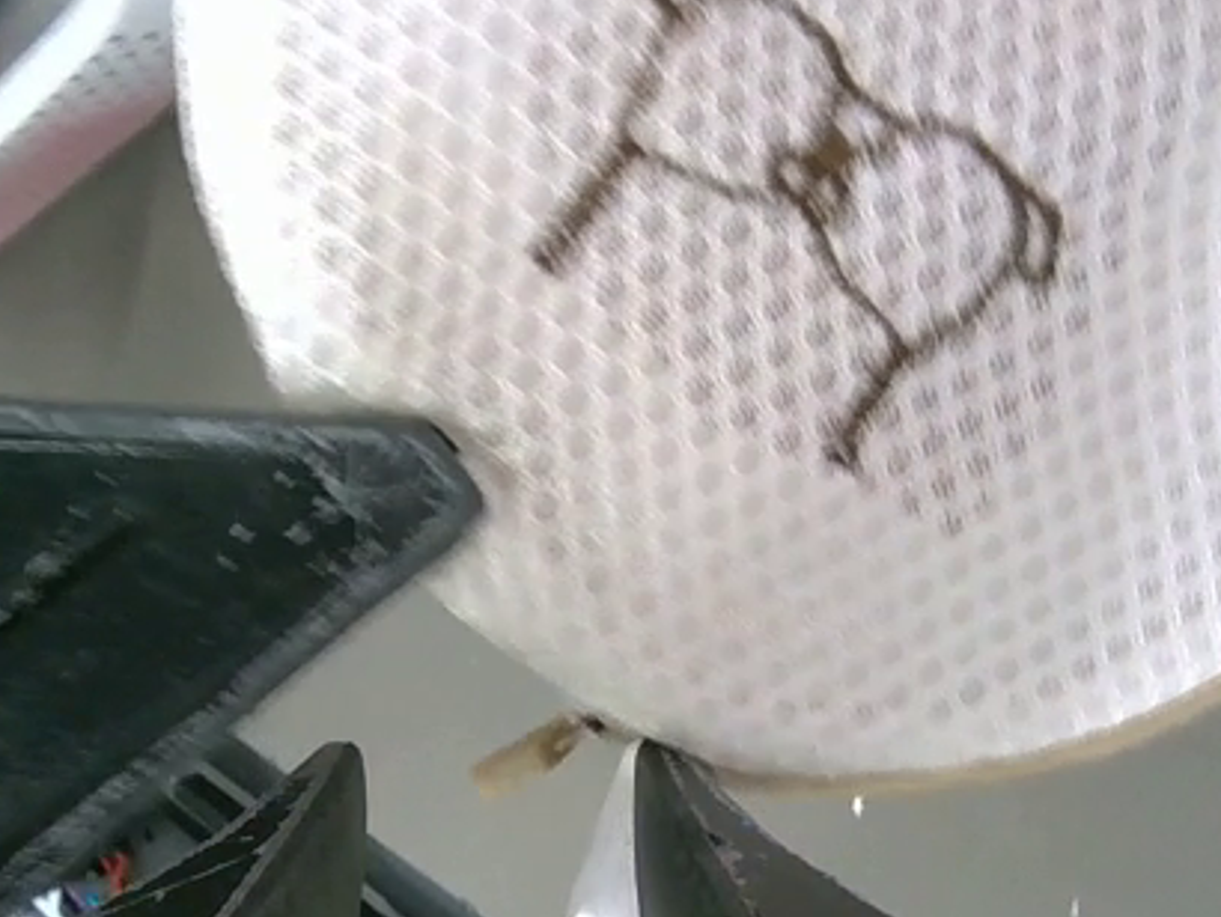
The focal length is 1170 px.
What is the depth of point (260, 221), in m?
0.118
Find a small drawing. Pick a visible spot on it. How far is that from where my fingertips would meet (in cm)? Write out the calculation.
Where the fingertips would meet: pixel (497, 764), depth ≈ 14.9 cm
Small drawing: pixel (921, 221), depth ≈ 11.7 cm
Forward = object depth - fingertip depth = 11.7 - 14.9 = -3.2 cm
Right of the fingertips ≈ 4.3 cm
Down from the fingertips ≈ -5.9 cm
Distance = √(forward² + right² + down²) = √((-3.2)² + 4.3² + (-5.9)²) = 8.0 cm
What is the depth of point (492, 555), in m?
0.128
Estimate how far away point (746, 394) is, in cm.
12.0
